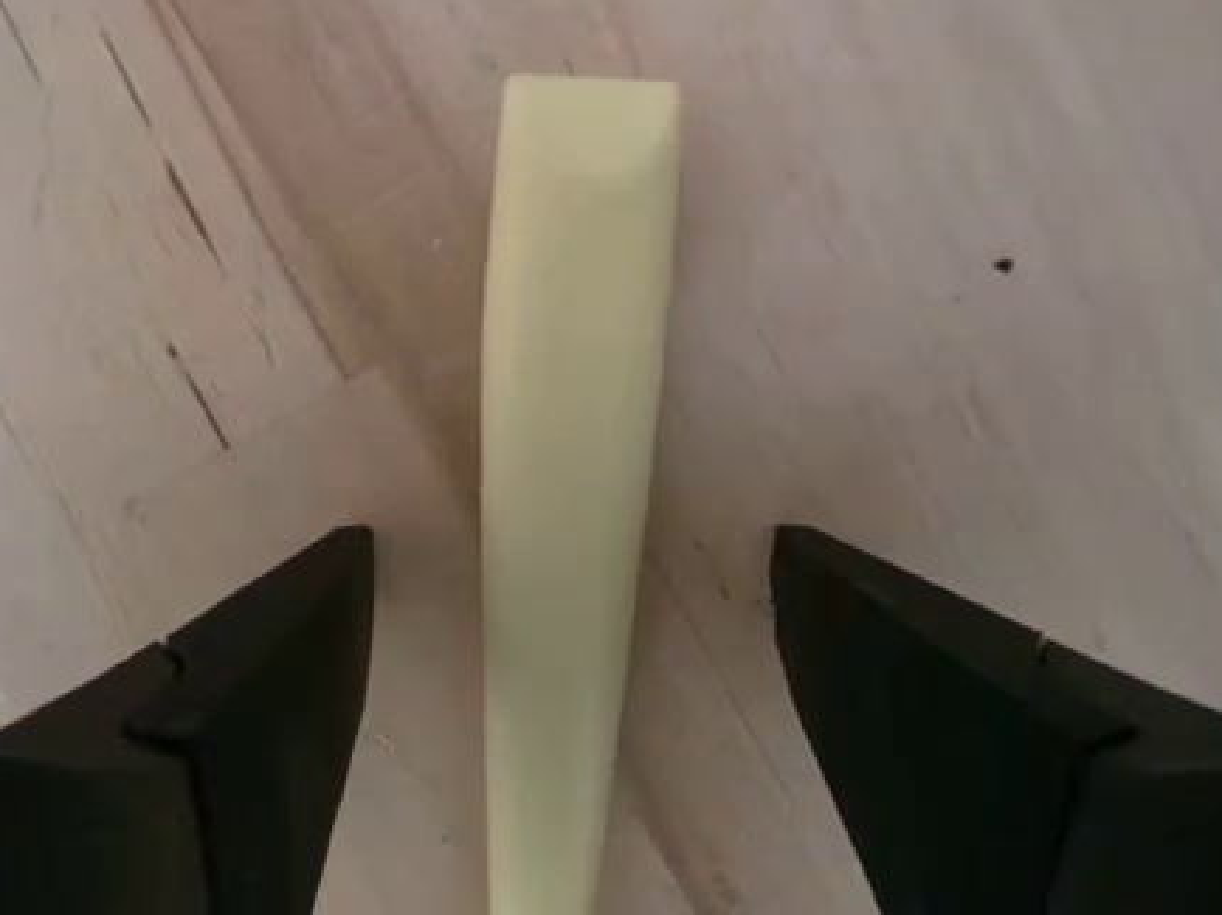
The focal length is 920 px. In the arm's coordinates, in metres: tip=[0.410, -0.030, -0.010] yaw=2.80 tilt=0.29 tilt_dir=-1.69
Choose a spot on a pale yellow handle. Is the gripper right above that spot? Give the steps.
Pale yellow handle: pixel (570, 465)
Spot straight below the gripper: (578, 576)
Gap right in the picture ≈ -0.002 m
Gap up in the picture ≈ 0.014 m
Picture right, in the arm's axes = (cos(yaw), sin(yaw)) = (cos(2.80), sin(2.80)) = (-0.942, 0.335)
Picture up, in the arm's axes = (-sin(yaw), cos(yaw)) = (-0.335, -0.942)
Move = gap right × picture right + gap up × picture up = -0.002 × (-0.942, 0.335) + 0.014 × (-0.335, -0.942) = (-0.003, -0.014) m
Goal = tip + move = (0.410, -0.030) + (-0.003, -0.014) = (0.407, -0.044) m
Length of the move = √((-0.003)² + (-0.014)²) = 0.014 m
Lined up (within 0.02 m)? 0.014 < 0.02, so yes
